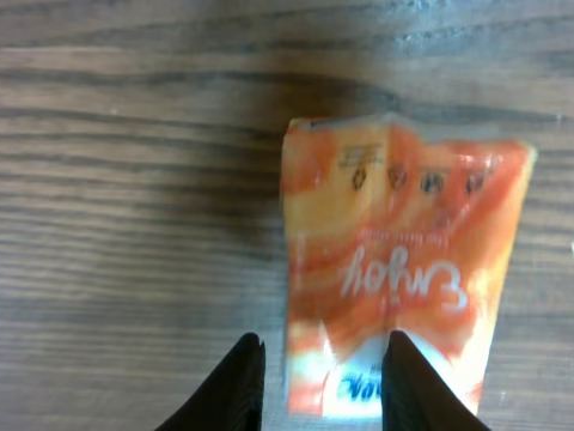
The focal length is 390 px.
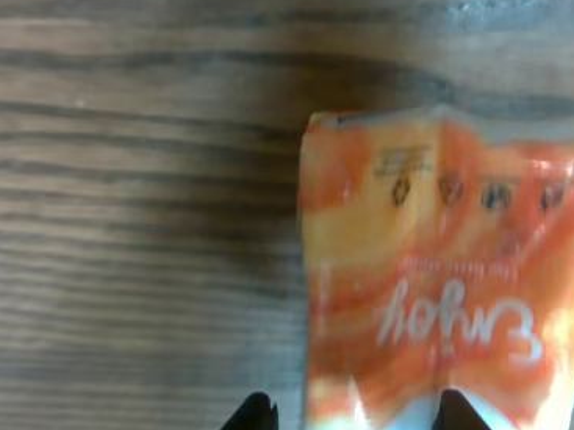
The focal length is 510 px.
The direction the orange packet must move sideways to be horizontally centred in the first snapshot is left.
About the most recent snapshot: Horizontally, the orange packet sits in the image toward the right.
